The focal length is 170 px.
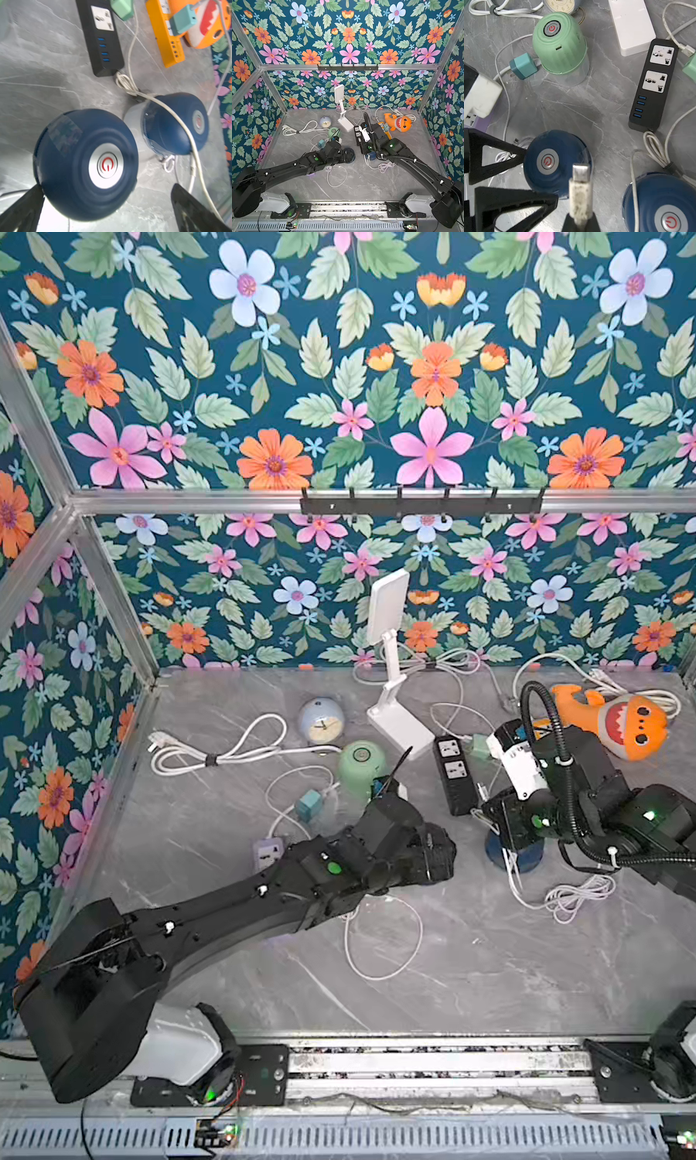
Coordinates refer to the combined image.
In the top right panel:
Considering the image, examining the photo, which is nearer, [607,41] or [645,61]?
[645,61]

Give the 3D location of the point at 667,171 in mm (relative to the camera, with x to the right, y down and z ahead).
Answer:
(134, 79, 267)

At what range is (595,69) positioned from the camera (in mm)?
368

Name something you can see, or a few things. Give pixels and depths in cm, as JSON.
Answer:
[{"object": "white USB plug", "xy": [580, 184], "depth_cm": 7.6}, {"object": "green grinder", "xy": [560, 44], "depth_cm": 26.5}, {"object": "black power strip", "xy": [654, 85], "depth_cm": 29.7}]

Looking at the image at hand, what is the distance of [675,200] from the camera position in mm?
171

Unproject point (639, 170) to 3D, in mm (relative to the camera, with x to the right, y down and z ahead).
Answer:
(101, 86, 291)

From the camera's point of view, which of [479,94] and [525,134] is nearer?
[479,94]

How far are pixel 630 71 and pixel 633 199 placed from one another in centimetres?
23.5

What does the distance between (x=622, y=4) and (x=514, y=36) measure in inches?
10.73

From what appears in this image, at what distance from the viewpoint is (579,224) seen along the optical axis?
78 mm

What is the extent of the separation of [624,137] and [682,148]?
92 mm

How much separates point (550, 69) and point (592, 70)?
0.327 ft

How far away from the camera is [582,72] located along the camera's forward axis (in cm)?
34.0

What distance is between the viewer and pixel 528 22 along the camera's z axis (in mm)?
455

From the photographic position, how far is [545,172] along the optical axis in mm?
212

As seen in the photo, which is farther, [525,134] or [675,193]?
[525,134]

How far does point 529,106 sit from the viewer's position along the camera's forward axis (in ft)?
1.239

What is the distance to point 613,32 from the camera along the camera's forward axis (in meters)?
0.385
